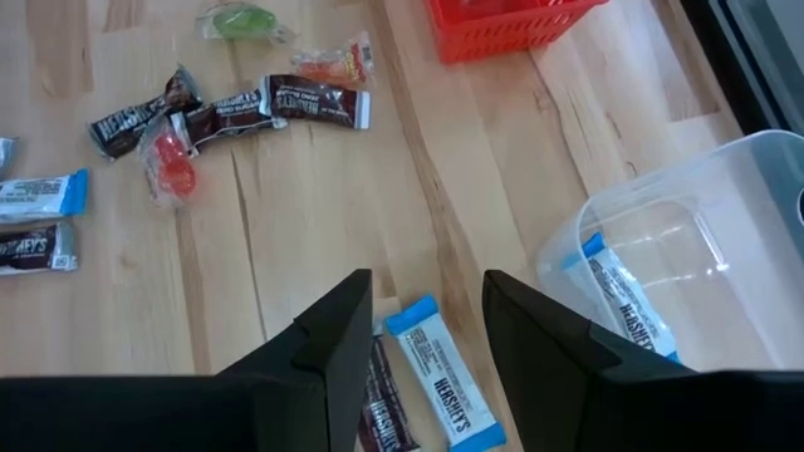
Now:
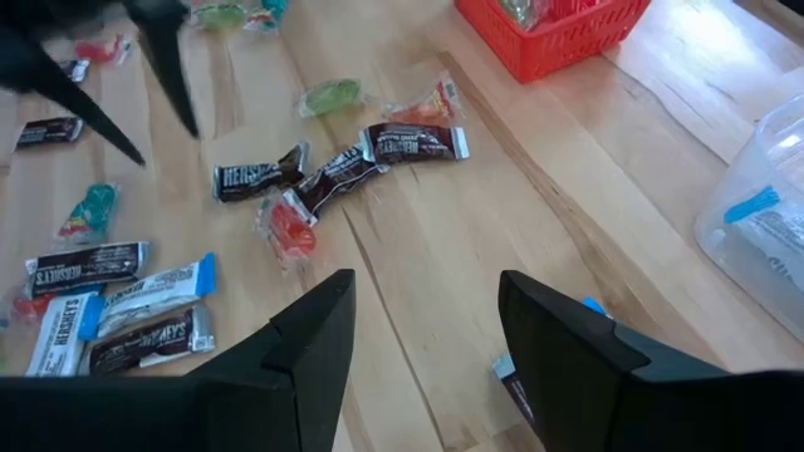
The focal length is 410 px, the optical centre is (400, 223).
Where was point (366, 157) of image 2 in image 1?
[261, 109]
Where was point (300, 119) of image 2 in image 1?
[204, 40]
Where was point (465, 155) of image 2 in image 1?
[364, 126]
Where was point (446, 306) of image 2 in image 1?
[306, 274]
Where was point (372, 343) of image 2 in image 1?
[231, 294]
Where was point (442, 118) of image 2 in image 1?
[351, 81]
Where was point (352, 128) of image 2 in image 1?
[260, 64]
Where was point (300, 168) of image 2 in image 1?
[194, 94]
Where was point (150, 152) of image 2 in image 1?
[24, 30]
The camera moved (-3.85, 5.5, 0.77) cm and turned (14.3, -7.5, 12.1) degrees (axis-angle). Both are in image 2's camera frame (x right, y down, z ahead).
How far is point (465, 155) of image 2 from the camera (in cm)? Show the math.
Match in image 1: (364, 126)
Lens distortion: small
Without the rotation = (364, 126) rotated by (-14.3, 7.5, -12.1) degrees = (410, 233)
Parallax in y = 233 - 155 = 78 px
Pixels from centre = 233 - 223 = 10 px
Depth = (focal length * move down - pixels from centre * move ahead) / parallax = (410 * 5.5 - 10 * 0.77) / 78 = (2255 - 7.7) / 78 = 2247.3 / 78 = 28.8 cm
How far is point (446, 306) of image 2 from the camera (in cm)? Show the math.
Match in image 1: (306, 274)
Lens distortion: small
Without the rotation = (306, 274) rotated by (-14.3, 7.5, -12.1) degrees = (381, 395)
Parallax in y = 395 - 306 = 89 px
Pixels from centre = 395 - 223 = 172 px
Depth = (focal length * move down - pixels from centre * move ahead) / parallax = (410 * 5.5 - 172 * 0.77) / 89 = (2255 - 132.44) / 89 = 2122.56 / 89 = 23.8 cm
